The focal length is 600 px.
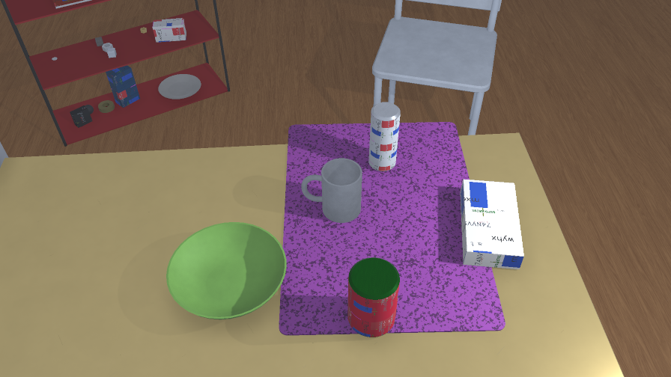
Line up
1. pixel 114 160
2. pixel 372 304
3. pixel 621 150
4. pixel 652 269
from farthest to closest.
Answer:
1. pixel 621 150
2. pixel 652 269
3. pixel 114 160
4. pixel 372 304

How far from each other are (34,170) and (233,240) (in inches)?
18.05

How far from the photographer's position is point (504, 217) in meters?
1.038

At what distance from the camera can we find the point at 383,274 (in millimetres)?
867

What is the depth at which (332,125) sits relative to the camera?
1270 millimetres

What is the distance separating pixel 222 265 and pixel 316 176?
22.1cm

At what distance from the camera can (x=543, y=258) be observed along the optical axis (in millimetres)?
1026

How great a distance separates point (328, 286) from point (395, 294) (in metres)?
0.158

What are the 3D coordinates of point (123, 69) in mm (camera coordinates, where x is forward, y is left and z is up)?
(2737, 964, 543)

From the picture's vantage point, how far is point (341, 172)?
108.3cm

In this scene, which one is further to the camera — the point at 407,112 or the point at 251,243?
the point at 407,112

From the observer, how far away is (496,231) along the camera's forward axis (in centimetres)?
101.6

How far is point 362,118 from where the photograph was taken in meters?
2.770

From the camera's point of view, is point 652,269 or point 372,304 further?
point 652,269

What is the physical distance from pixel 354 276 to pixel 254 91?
2177 millimetres

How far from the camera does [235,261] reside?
3.344 ft

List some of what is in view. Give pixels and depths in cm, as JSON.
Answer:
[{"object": "bowl", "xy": [226, 270], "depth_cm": 100.6}, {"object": "box", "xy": [490, 224], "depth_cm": 102.7}, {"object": "can", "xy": [383, 136], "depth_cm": 110.3}, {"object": "mug", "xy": [336, 197], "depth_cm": 103.3}]

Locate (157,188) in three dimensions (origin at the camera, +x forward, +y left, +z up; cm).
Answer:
(114.7, 33.8, 0.1)
